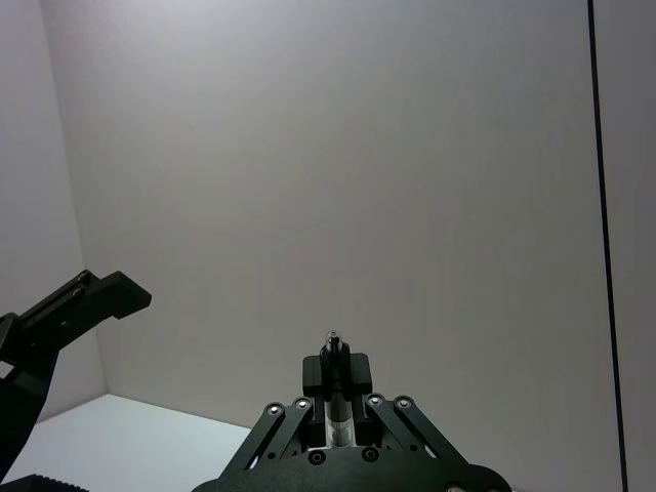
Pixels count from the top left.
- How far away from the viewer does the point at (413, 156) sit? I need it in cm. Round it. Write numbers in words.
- forty-eight centimetres
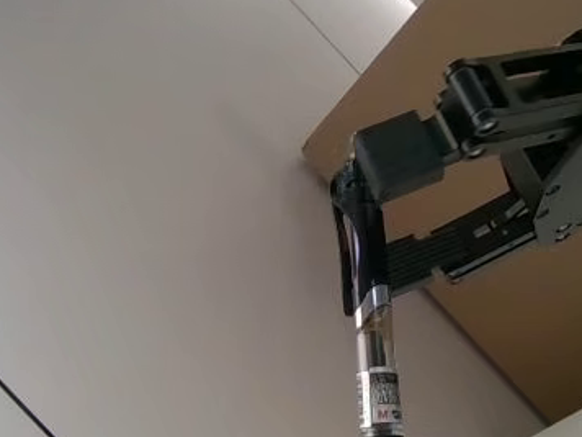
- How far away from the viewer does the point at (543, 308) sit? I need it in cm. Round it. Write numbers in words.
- eighty-seven centimetres
